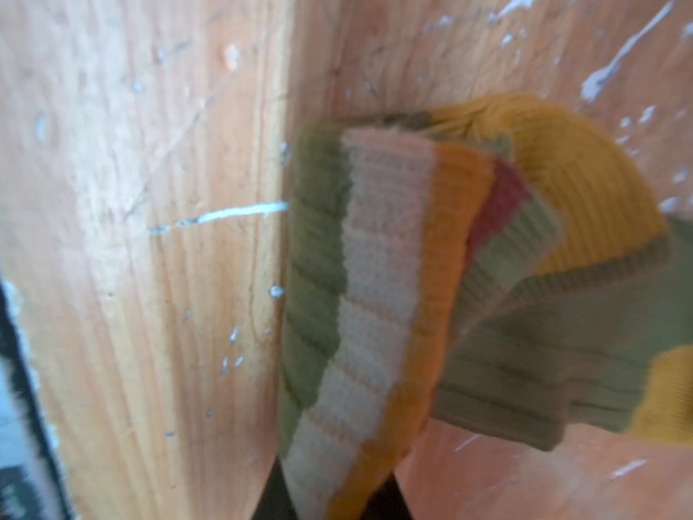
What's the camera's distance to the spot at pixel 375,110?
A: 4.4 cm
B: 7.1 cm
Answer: B
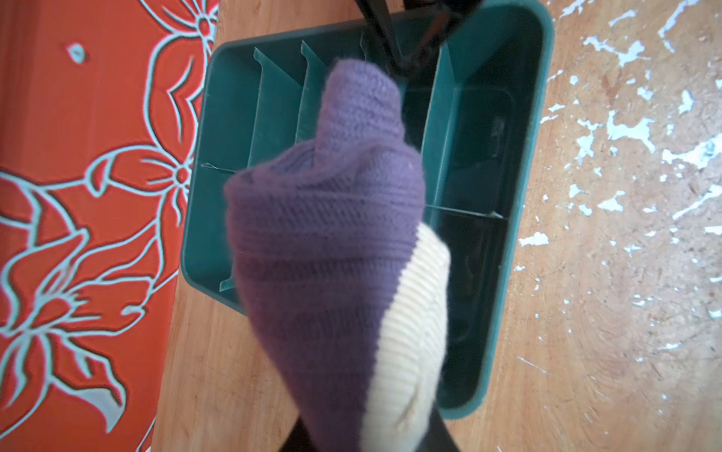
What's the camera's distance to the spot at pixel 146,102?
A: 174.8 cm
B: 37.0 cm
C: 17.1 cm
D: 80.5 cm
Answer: B
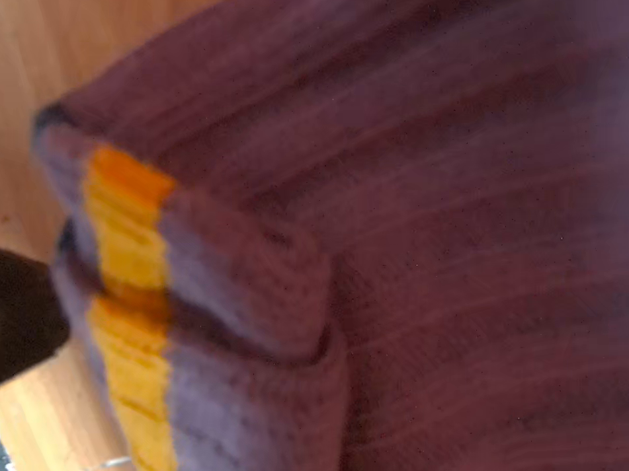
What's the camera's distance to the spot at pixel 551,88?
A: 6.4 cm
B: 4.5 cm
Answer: A
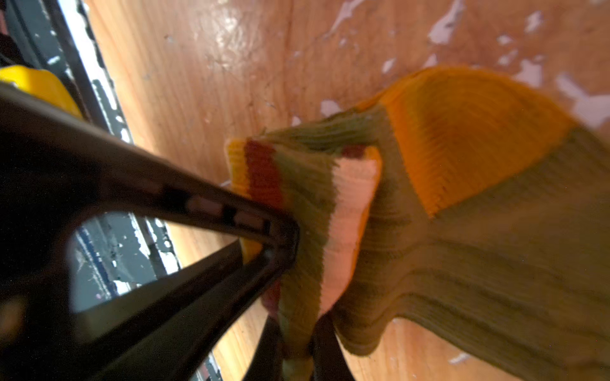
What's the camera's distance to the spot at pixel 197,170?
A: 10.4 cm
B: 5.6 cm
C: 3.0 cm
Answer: A
